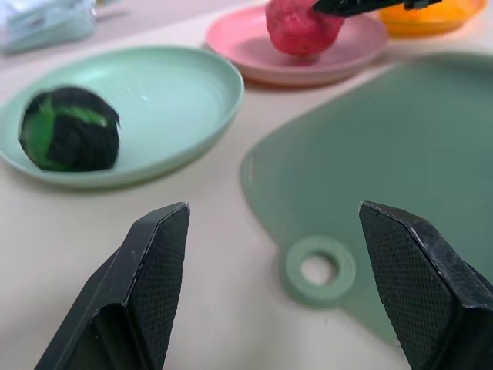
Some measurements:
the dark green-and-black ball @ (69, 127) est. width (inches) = 2
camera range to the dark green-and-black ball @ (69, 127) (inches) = 7
